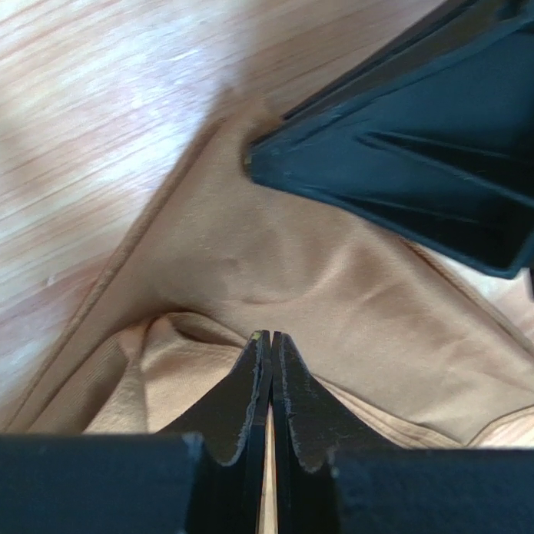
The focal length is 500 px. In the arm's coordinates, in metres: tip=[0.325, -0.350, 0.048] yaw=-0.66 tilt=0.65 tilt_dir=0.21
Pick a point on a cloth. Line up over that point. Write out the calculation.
Cloth: pixel (240, 260)
Spot straight below the gripper: (225, 296)
Gap right in the image ≈ 0.005 m
Gap up in the image ≈ 0.013 m
Image right, in the arm's axes = (cos(yaw), sin(yaw)) = (cos(-0.66), sin(-0.66)) = (0.790, -0.613)
Image up, in the arm's axes = (-sin(yaw), cos(yaw)) = (0.613, 0.790)
Move = gap right * image right + gap up * image up = 0.005 * (0.790, -0.613) + 0.013 * (0.613, 0.790) = (0.012, 0.007) m
Target = tip + move = (0.325, -0.350) + (0.012, 0.007) = (0.337, -0.343) m
Distance to move = sqrt(0.012^2 + 0.007^2) = 0.014 m
Lined up before moving (within 0.02 m)? 0.014 < 0.02, so yes
